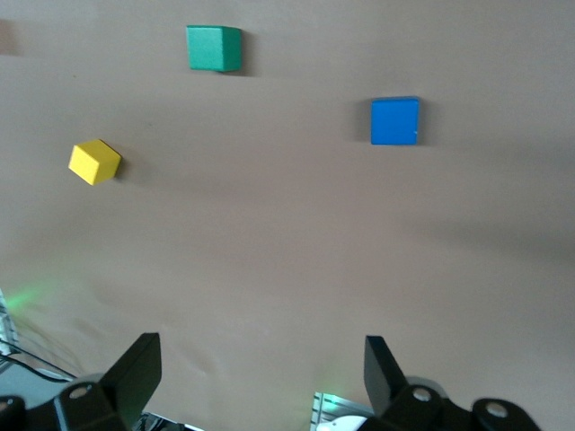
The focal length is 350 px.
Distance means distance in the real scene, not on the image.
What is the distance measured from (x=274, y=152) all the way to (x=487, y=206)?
0.961 ft

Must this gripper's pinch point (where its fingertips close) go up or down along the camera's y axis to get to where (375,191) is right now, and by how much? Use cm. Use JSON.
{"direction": "up", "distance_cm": 9.5}

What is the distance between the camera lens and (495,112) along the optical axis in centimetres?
39.8

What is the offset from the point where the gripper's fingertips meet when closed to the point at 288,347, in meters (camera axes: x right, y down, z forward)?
(0.009, 0.185, 0.488)

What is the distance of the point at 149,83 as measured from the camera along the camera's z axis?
0.517 m

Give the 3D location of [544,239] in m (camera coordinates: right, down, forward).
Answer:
(0.325, 0.028, 0.438)

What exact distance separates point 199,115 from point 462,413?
0.497 meters

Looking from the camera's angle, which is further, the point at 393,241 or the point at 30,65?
the point at 30,65

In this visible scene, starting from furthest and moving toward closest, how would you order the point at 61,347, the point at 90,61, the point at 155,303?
the point at 61,347
the point at 155,303
the point at 90,61

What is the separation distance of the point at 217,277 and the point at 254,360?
0.649 feet

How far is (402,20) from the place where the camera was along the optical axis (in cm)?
38.9

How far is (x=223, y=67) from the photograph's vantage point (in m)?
0.423

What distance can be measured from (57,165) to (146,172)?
0.202 m

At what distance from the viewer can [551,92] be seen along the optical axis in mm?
374

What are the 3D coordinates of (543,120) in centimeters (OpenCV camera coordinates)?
(28.5, -10.8, 38.7)

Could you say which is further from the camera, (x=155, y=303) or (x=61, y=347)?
(x=61, y=347)

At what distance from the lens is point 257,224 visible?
56.1 cm

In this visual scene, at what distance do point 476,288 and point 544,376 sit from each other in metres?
0.181

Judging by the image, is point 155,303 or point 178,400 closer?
point 155,303

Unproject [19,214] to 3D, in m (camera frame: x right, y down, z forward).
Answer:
(-0.577, -0.006, 0.735)

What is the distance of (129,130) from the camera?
1.843 feet

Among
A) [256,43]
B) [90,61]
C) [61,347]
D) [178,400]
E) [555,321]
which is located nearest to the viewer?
[256,43]

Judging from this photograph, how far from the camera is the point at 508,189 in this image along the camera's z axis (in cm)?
42.7

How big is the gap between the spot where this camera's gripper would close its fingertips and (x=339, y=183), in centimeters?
35.4

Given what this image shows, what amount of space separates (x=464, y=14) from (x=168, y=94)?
0.398 m

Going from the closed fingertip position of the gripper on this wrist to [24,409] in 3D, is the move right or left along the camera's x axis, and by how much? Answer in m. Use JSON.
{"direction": "left", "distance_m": 0.069}

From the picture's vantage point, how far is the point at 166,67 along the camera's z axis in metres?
0.498
